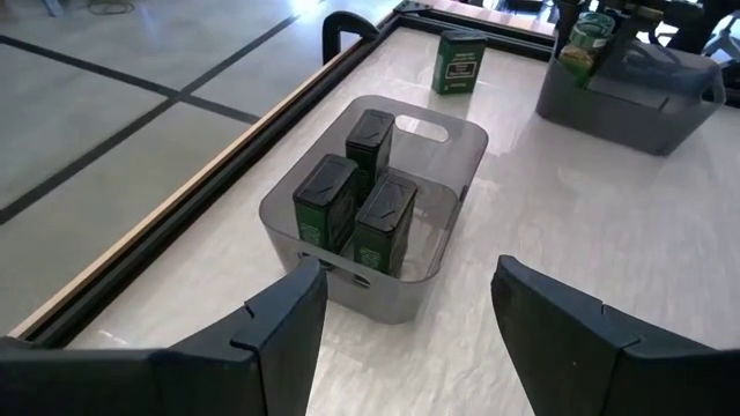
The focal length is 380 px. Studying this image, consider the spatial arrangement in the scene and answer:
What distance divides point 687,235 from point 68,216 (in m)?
1.828

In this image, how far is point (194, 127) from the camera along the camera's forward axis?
1.841m

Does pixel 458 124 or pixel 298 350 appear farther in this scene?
pixel 458 124

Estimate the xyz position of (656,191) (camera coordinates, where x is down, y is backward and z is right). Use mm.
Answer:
(-24, -435, 332)

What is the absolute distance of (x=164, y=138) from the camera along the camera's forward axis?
5.845 ft

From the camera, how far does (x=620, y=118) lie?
1.525ft

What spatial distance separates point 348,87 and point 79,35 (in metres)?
2.884

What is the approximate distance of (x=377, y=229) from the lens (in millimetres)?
268

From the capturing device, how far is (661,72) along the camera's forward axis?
0.516 m

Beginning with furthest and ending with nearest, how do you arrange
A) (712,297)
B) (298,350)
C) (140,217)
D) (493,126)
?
(140,217) → (493,126) → (712,297) → (298,350)

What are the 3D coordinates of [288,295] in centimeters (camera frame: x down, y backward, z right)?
(1.8, -7.9, -1.8)

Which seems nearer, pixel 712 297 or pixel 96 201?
pixel 712 297

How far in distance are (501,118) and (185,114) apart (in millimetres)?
1844

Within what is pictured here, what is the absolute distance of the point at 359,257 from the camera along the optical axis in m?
0.298

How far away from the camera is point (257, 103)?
2012 mm

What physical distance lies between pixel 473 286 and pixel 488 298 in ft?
0.055

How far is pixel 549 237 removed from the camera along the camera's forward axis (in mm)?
380

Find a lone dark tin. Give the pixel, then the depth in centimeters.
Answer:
(459, 60), 51.5 centimeters
